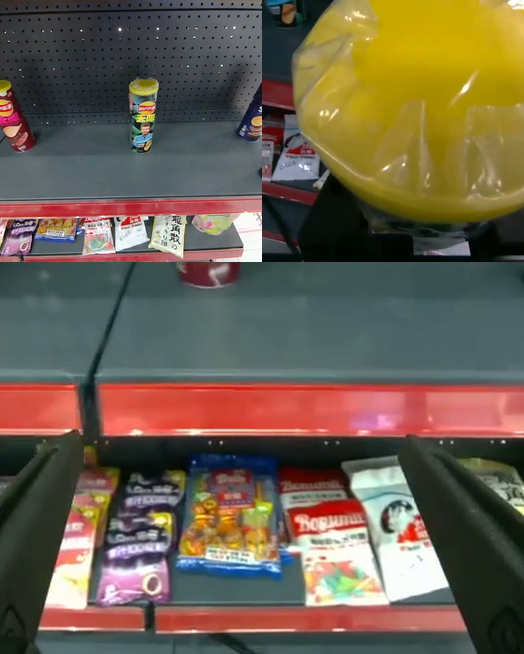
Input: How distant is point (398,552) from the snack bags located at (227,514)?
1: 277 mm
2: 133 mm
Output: 1
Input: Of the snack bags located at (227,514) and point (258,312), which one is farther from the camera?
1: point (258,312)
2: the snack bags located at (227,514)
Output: 2
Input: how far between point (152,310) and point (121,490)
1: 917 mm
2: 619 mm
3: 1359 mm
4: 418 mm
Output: 4
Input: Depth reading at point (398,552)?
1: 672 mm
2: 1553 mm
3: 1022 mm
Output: 1
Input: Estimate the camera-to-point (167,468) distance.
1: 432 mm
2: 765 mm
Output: 2
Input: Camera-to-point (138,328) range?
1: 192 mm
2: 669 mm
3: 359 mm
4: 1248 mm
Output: 3
